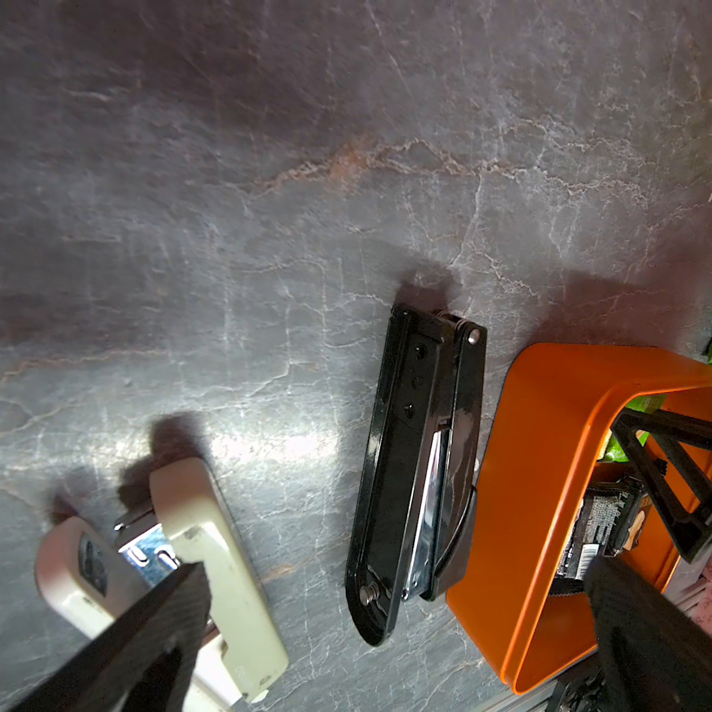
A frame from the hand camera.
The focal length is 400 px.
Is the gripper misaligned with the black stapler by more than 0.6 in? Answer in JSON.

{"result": true}

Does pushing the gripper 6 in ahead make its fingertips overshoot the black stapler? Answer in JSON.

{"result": true}

